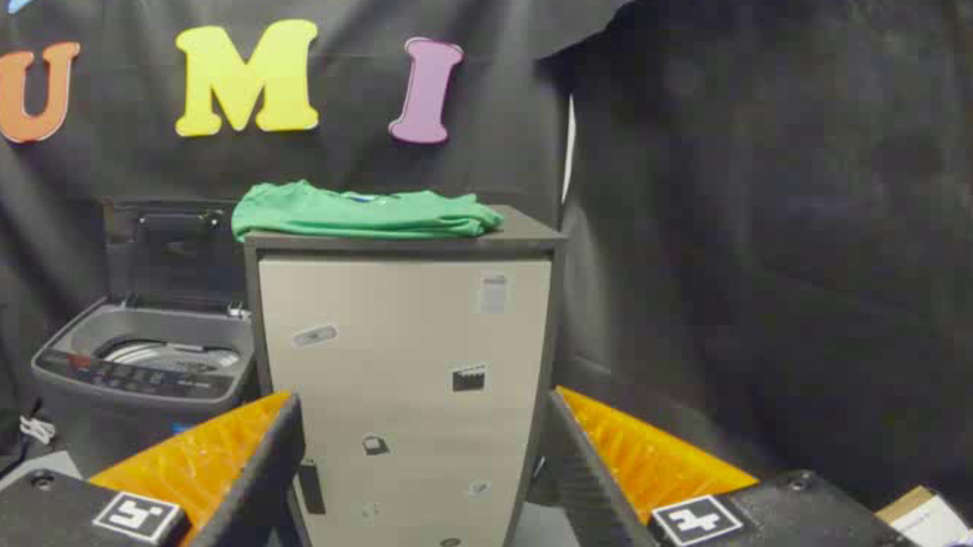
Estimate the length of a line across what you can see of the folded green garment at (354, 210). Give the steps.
Actual size ≈ 35.1 cm
Edges: (232, 211), (494, 209)
Size in the image = √((494 − 232)² + (211 − 209)²) = 262 px
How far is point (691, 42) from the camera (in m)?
0.727
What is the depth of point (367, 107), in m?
1.103
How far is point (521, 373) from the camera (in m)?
0.587
